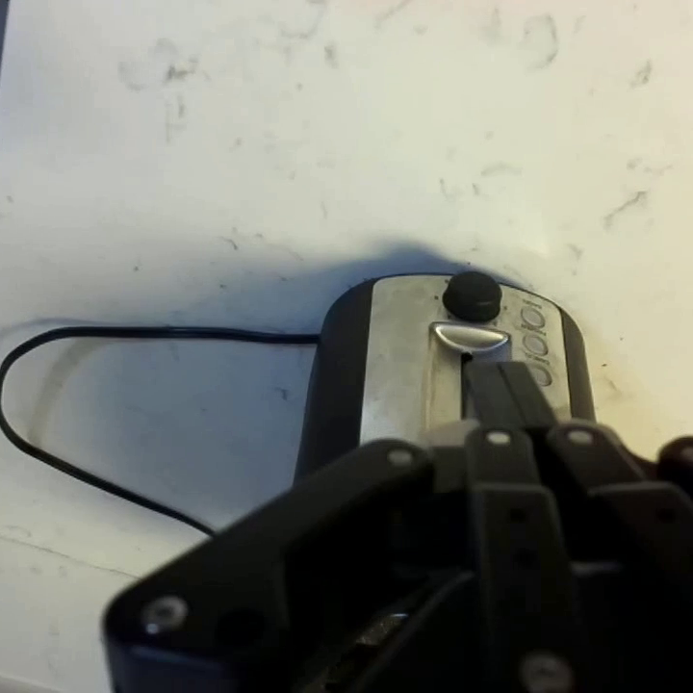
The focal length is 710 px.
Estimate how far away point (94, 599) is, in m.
0.64
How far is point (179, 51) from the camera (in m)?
0.32
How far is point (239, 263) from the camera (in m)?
0.40
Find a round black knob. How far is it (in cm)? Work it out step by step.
Position in the image: (472, 295)
Edge pixels: (443, 292), (501, 300)
Size in the image = √((501 - 443)² + (300 - 292)²) = 59 px
Actual size ≈ 2.8 cm
Depth = focal length · actual size / size in the image = 710 · 2.8 / 59 = 33.7 cm
